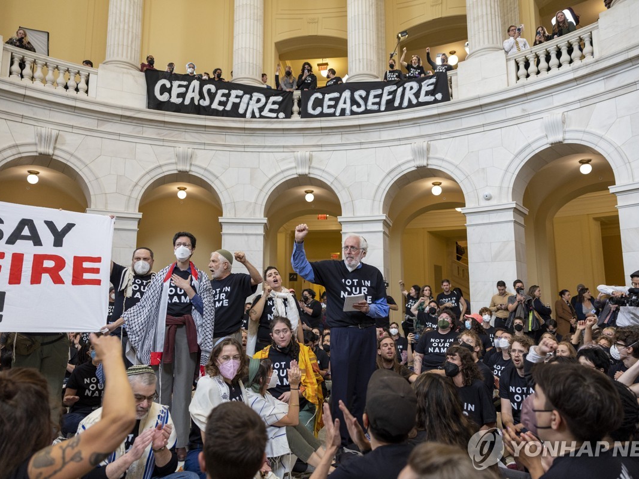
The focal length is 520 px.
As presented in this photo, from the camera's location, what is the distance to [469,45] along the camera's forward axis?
13836mm

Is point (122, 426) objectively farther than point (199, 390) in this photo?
No

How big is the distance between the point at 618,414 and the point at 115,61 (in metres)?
14.5

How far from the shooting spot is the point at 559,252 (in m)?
20.0

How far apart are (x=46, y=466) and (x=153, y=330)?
3.17 meters

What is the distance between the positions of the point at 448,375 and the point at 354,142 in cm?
992

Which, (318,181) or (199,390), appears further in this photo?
(318,181)

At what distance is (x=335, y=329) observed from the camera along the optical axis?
5280mm

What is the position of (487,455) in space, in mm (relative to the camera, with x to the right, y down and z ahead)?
(1092, 1409, 3387)

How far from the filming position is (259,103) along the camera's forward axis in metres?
14.5

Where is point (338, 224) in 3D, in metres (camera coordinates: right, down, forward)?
(0.79, -0.62, 22.12)

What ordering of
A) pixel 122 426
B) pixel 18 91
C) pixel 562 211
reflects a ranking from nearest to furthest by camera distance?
pixel 122 426 < pixel 18 91 < pixel 562 211

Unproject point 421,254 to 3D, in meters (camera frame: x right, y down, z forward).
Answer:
(4.39, 0.63, 22.48)

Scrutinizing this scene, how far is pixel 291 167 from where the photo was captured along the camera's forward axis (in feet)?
47.1

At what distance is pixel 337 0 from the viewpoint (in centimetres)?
1912

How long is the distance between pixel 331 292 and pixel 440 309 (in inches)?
243

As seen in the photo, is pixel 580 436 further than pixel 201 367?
No

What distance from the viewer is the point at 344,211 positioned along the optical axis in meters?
14.0

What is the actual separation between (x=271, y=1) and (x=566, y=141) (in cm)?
1251

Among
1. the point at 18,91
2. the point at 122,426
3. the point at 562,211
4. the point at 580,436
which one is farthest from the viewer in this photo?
the point at 562,211

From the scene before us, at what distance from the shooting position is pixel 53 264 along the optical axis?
439 cm

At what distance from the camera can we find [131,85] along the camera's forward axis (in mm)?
13764

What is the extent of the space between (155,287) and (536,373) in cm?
368
